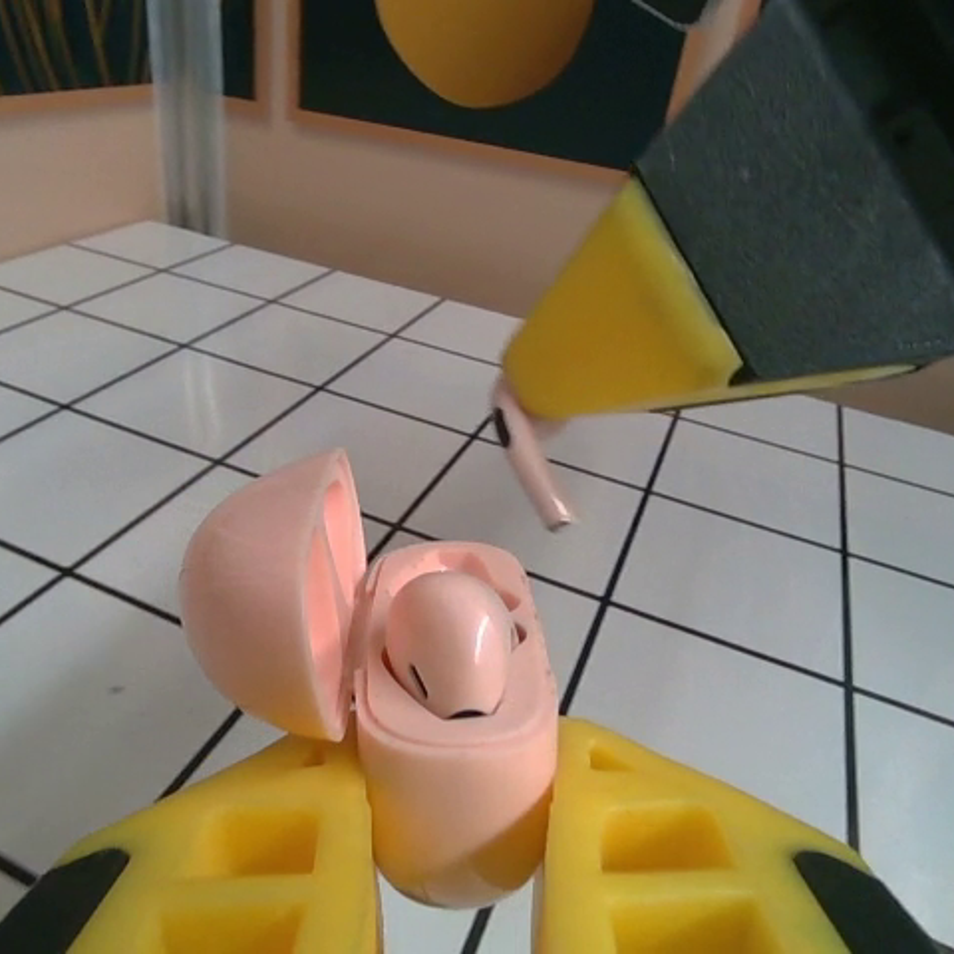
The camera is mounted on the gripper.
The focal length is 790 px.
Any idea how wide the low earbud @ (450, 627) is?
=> 0.5 in.
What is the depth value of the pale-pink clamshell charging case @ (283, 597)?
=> 2.7 in.
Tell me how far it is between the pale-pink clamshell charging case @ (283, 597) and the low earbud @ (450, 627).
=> 0.6 in.
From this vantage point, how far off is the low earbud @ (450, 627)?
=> 2.9 in.
